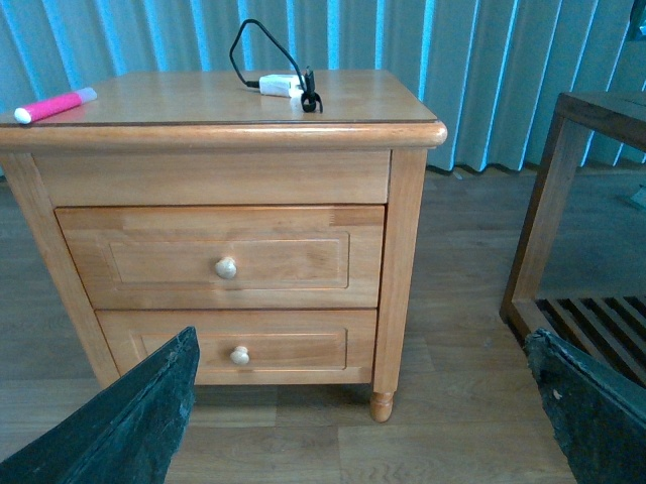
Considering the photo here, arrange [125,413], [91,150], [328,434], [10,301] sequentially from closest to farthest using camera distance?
[125,413] < [91,150] < [328,434] < [10,301]

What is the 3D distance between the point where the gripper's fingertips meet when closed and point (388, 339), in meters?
0.473

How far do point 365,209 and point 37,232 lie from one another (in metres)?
0.380

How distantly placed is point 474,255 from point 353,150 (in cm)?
80.3

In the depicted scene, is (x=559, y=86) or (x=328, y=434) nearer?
(x=328, y=434)

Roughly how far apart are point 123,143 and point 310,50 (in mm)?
1175

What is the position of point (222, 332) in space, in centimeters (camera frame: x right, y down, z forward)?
(-13.8, 11.6, 54.6)

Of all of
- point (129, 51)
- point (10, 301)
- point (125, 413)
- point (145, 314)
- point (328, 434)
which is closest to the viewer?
point (125, 413)

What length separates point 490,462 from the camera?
606 mm

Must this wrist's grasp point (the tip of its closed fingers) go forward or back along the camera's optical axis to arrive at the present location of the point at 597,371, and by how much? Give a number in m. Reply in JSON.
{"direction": "back", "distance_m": 0.020}

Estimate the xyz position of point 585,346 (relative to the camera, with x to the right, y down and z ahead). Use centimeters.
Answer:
(48.4, 18.4, 73.6)

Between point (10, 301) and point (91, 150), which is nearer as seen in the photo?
point (91, 150)

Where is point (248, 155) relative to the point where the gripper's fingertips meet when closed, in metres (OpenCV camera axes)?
(-0.085, -0.117, 0.313)

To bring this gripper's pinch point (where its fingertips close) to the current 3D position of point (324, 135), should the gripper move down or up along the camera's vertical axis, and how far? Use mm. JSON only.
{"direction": "up", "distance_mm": 132}

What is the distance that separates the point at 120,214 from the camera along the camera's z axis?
1.472 ft

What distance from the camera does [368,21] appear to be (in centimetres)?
135.4

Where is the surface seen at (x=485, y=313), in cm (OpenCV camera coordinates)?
(36.2, 14.8, 89.9)

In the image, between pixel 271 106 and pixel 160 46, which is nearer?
pixel 271 106

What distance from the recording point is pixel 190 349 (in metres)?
0.092

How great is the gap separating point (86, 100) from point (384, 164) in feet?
1.232

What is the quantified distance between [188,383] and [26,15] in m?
1.672

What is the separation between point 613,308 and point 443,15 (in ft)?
3.490

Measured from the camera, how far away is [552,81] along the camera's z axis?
1465 mm

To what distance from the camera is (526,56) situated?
4.664ft

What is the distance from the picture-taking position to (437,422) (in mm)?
664

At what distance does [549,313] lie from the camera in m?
0.834

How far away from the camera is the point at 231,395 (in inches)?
28.20
